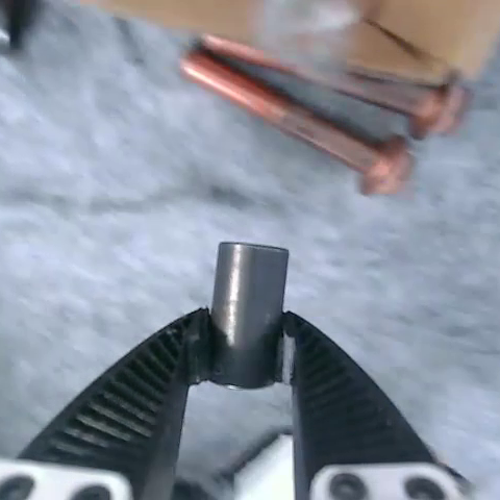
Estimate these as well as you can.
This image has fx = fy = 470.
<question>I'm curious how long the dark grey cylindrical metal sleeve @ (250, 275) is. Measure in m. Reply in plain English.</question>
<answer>Taking its longest dimension, the dark grey cylindrical metal sleeve @ (250, 275) measures about 0.036 m.</answer>
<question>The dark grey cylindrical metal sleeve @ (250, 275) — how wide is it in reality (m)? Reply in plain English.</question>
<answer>The dark grey cylindrical metal sleeve @ (250, 275) is roughly 0.018 m across.</answer>
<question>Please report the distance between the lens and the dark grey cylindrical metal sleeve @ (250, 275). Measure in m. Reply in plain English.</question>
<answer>The estimated depth of the dark grey cylindrical metal sleeve @ (250, 275) from the camera is 0.117 m.</answer>
